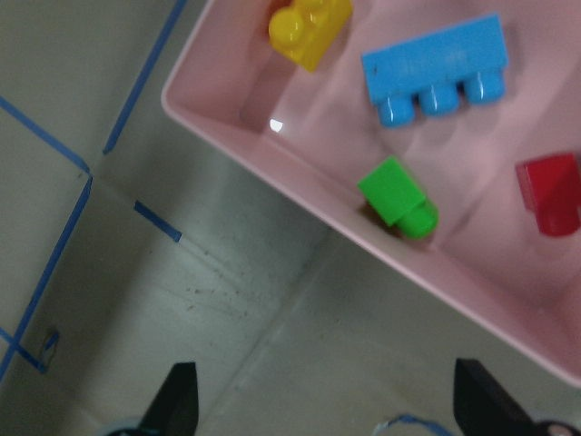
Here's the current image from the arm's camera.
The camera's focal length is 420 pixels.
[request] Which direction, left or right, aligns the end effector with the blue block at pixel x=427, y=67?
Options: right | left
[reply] right
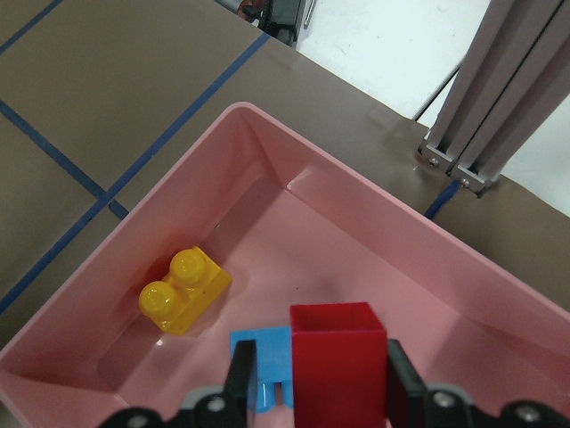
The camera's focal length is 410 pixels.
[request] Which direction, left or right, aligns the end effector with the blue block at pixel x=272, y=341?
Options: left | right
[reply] left
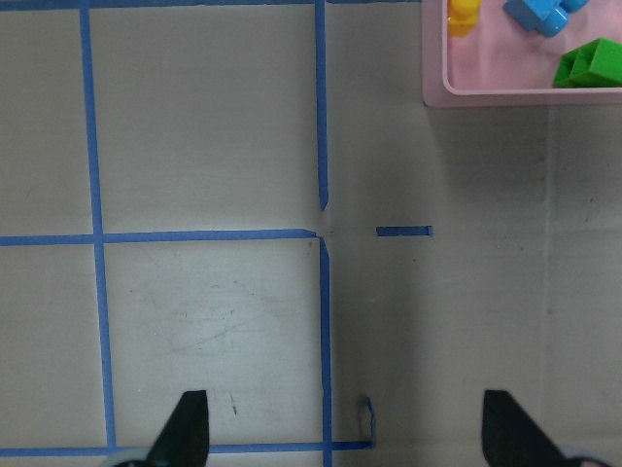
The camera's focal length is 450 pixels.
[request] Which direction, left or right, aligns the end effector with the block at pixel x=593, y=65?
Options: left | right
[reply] right
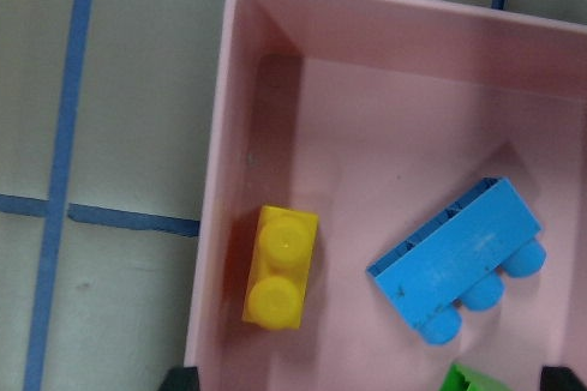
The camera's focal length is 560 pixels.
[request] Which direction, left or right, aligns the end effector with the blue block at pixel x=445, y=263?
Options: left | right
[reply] right
